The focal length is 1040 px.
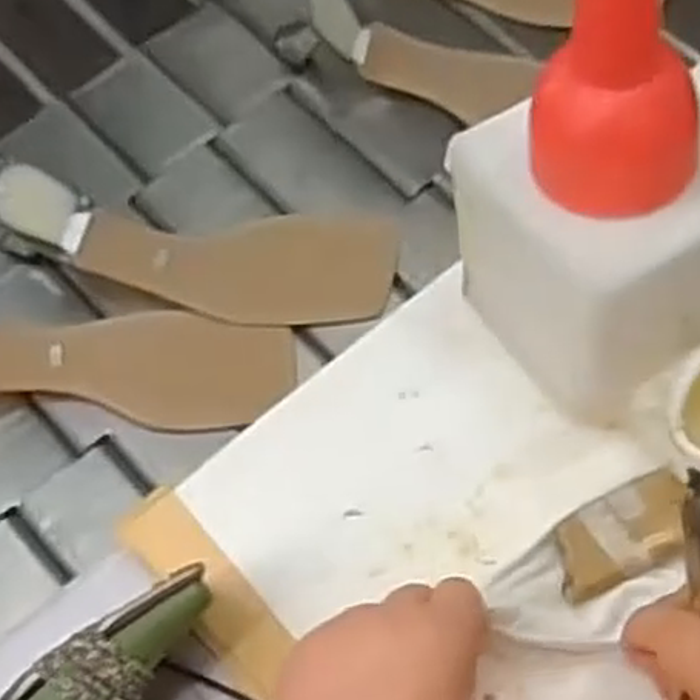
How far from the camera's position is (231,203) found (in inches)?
27.54

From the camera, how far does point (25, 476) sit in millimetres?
616

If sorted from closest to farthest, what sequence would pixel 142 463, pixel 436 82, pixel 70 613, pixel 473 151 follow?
pixel 473 151
pixel 70 613
pixel 142 463
pixel 436 82

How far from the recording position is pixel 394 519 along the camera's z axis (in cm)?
51.4

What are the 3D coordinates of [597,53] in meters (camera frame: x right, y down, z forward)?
(0.094, -0.110, 0.407)

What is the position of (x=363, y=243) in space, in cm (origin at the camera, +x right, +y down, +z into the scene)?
(1.0, -6.4, 67.1)

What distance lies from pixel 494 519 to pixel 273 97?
360 millimetres

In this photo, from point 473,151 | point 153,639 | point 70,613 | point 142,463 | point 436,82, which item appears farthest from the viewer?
point 436,82

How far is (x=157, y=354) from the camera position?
64.5cm

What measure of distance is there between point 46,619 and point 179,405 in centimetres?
14.5

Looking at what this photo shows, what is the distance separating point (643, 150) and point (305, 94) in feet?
1.144

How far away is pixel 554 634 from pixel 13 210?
39.1 centimetres

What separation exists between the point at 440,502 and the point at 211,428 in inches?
6.78

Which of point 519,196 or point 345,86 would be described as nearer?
point 519,196

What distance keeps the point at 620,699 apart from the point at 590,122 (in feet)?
0.831

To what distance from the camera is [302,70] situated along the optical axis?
2.461ft

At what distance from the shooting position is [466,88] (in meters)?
0.708

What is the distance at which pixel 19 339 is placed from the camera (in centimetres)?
64.7

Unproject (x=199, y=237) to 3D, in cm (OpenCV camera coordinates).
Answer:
(-8.9, -6.5, 67.6)

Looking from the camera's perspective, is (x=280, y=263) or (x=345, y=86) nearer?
(x=280, y=263)

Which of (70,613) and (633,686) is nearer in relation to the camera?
(633,686)

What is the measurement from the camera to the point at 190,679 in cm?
48.4

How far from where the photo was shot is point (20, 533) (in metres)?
0.598
